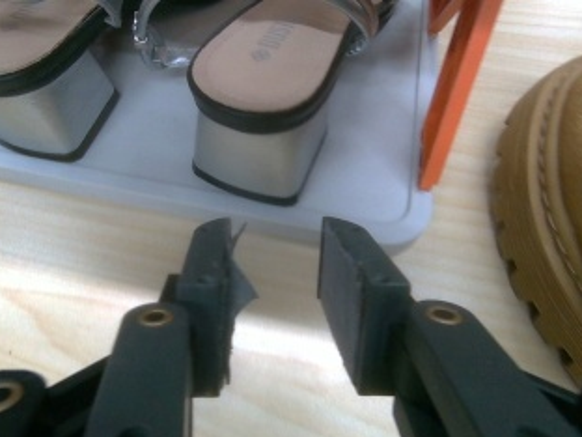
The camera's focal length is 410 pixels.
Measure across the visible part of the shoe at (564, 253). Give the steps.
Physical size ≈ 12.4 cm
Edge pixels: (564, 66), (564, 365)
Size in the image = 365 − 66 = 299 px
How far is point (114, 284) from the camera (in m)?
0.176
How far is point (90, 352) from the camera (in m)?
0.162
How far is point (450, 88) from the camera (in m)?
0.161
